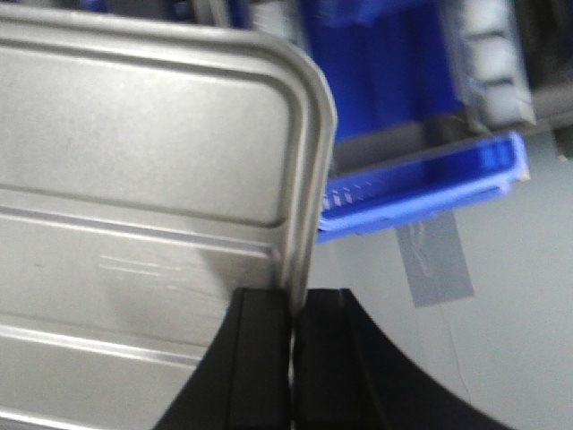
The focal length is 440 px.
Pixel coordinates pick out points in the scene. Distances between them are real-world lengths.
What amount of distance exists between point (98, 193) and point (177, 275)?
0.034 m

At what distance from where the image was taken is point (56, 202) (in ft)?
0.439

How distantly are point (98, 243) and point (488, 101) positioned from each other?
275 millimetres

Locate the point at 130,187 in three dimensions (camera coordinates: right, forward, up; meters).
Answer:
(-0.045, 0.129, 0.003)

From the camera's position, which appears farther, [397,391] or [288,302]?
[288,302]

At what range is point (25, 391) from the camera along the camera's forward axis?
0.507ft

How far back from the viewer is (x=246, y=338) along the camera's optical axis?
0.090 m

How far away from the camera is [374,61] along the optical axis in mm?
725

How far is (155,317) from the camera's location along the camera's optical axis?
0.142 m

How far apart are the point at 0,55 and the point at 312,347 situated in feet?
0.368

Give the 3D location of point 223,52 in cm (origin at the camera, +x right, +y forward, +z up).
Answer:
(-1.6, 11.2, 3.7)

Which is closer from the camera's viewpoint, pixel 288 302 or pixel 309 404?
pixel 309 404

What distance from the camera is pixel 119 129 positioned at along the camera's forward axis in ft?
0.407

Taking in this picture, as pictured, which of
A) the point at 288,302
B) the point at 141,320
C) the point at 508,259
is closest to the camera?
the point at 288,302

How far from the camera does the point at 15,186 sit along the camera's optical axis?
0.134m

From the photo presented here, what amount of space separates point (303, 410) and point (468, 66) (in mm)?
294

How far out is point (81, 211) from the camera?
13.4 centimetres

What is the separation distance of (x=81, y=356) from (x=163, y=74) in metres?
0.098

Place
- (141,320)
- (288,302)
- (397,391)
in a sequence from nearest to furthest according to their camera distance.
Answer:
1. (397,391)
2. (288,302)
3. (141,320)

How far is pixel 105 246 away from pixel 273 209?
0.055 metres

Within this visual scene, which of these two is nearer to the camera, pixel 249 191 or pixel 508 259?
pixel 249 191

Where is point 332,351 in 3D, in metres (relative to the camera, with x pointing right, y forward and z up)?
(0.009, 0.087, -0.030)

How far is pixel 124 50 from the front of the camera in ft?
0.384
